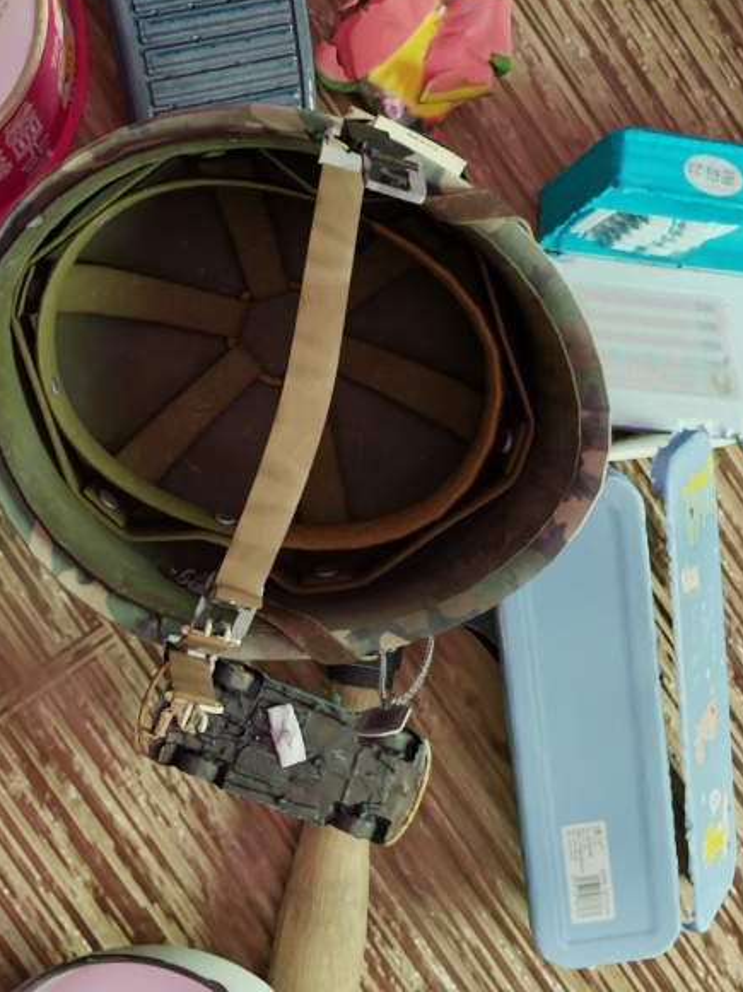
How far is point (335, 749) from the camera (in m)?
0.581
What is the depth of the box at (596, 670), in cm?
63.0
